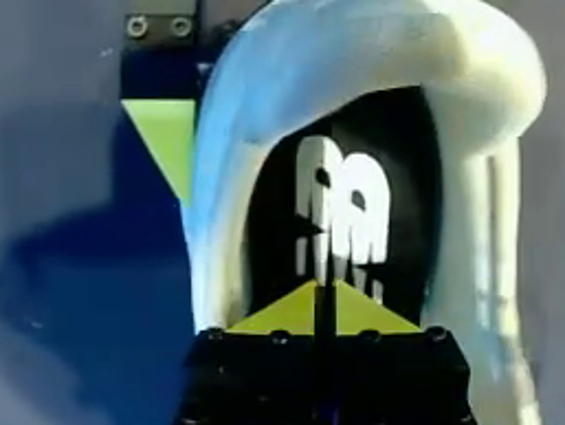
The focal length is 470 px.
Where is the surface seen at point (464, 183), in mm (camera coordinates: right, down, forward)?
(40, -5, 97)

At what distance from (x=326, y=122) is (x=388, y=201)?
0.031 metres

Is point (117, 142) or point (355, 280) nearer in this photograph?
point (355, 280)

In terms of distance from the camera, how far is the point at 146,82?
0.116 meters

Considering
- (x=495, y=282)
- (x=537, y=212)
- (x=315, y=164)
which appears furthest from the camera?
(x=537, y=212)

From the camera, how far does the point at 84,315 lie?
0.178 meters

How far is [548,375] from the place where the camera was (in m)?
0.218

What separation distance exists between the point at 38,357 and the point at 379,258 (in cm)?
15.3

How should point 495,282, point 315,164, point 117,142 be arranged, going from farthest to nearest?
point 117,142 → point 315,164 → point 495,282

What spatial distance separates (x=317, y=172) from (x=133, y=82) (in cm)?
5.9

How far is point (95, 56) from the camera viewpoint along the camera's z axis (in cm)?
15.9

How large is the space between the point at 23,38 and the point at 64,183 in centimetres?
6.0

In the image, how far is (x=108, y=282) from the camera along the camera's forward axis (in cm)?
17.7

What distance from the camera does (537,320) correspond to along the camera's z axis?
208mm

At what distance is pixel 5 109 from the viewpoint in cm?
15.8

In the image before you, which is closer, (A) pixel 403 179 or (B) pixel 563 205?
(A) pixel 403 179

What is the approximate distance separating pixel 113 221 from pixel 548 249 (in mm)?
196

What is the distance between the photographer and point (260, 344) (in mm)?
91

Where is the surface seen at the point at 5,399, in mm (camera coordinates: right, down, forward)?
(-133, 97, 183)

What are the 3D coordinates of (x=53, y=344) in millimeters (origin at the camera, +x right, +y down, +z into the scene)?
(-99, 62, 180)

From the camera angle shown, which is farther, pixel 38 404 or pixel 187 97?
pixel 38 404

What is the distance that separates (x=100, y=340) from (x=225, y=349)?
115mm

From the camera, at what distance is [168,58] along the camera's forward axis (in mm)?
115
